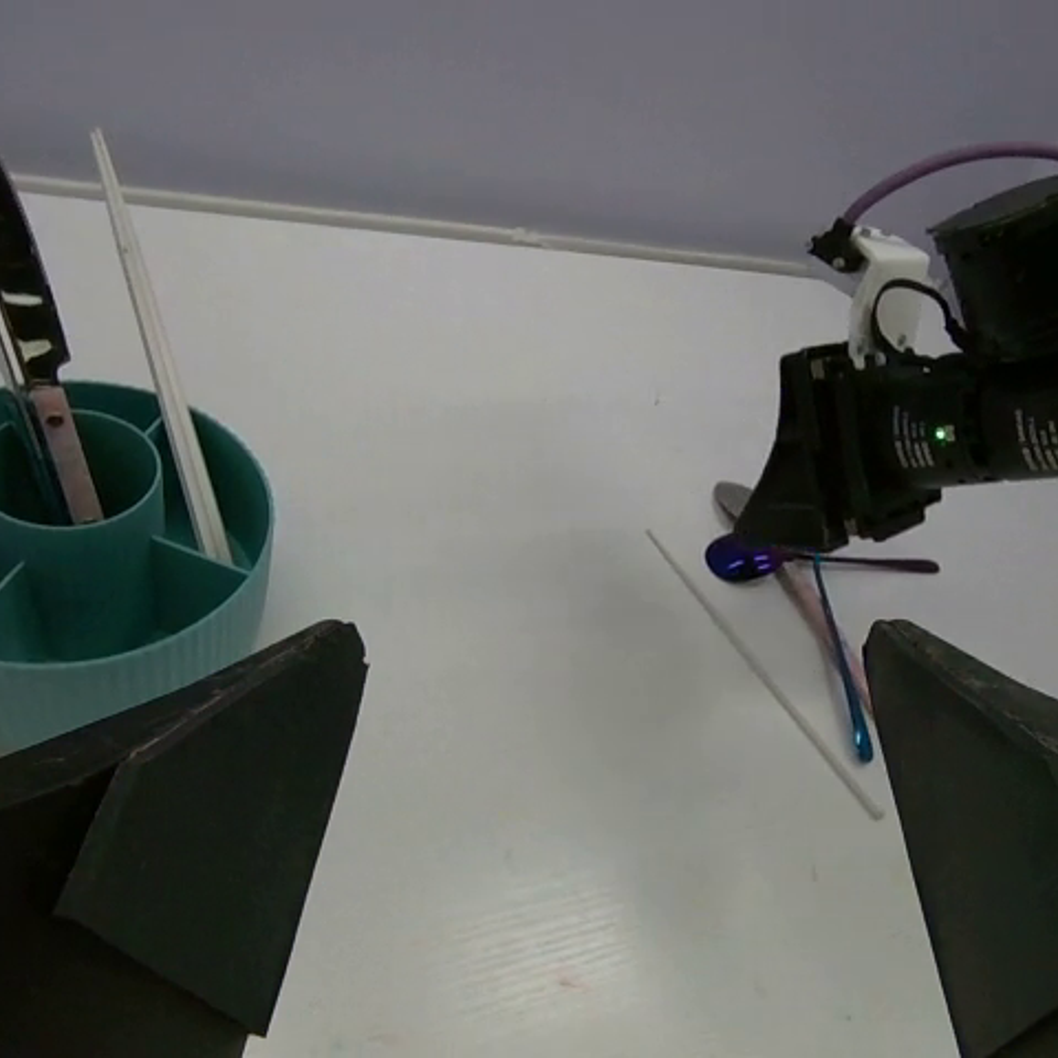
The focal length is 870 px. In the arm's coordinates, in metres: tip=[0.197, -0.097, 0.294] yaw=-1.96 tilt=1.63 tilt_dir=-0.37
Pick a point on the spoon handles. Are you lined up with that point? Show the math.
Spoon handles: at (838, 662)
Going straight down, the gripper lands at: (384, 1033)
Error right in the picture ≈ 0.248 m
Error up in the picture ≈ 0.234 m
Picture right, in the arm's axes = (cos(yaw), sin(yaw)) = (cos(-1.96), sin(-1.96)) = (-0.379, -0.925)
Picture up, in the arm's axes = (-sin(yaw), cos(yaw)) = (0.925, -0.379)
Move = error right × picture right + error up × picture up = 0.248 × (-0.379, -0.925) + 0.234 × (0.925, -0.379) = (0.122, -0.318) m
Goal = tip + move = (0.197, -0.097) + (0.122, -0.318) = (0.319, -0.415) m
Distance to move = √(0.122² + (-0.318)²) = 0.341 m
Lined up (within 0.02 m)? 0.341 ≥ 0.02, so no
